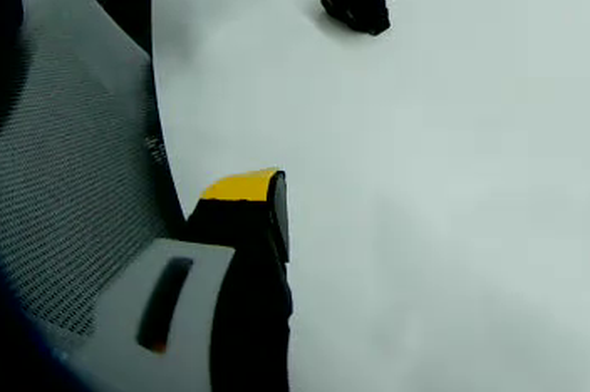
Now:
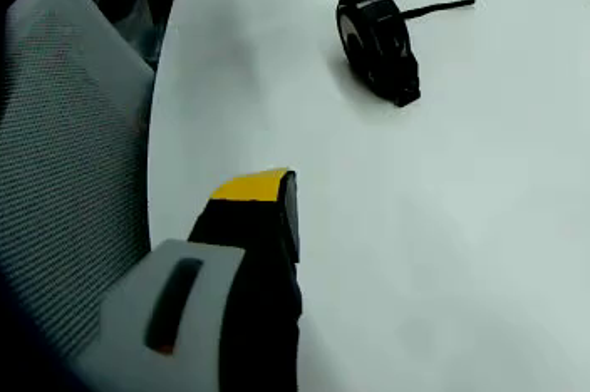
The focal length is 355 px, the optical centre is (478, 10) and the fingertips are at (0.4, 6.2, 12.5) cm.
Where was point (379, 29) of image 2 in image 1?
out of view
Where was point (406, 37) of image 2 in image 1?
out of view
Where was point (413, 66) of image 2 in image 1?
[382, 2]
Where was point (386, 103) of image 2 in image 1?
[363, 34]
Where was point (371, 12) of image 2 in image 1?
out of view
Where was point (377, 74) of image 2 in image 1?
[354, 11]
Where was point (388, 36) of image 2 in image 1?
out of view
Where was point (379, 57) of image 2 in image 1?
out of view
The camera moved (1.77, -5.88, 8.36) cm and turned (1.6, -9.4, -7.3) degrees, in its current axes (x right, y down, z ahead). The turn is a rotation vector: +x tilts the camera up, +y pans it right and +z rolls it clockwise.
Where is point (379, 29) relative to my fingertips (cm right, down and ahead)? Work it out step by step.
Match in image 1: out of view, so can't triangulate
Depth ≈ 29.1 cm
Right of the camera ≈ -8.4 cm
Down from the camera ≈ 1.6 cm
Offset = (right, down, depth) - fingertips = (-8.4, 1.6, 29.1) - (0.4, 6.2, 12.5) = (-8.8, -4.6, 16.6) cm
Would closing now pinch that exact spot? no
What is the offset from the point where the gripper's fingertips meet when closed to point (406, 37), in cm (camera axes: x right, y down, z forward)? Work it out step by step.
Match in image 1: out of view, so can't triangulate
Depth ≈ 31.1 cm
Right of the camera ≈ -6.5 cm
Down from the camera ≈ 2.5 cm
Offset = (right, down, depth) - fingertips = (-6.5, 2.5, 31.1) - (0.4, 6.2, 12.5) = (-6.9, -3.7, 18.6) cm
Would closing now pinch that exact spot? no
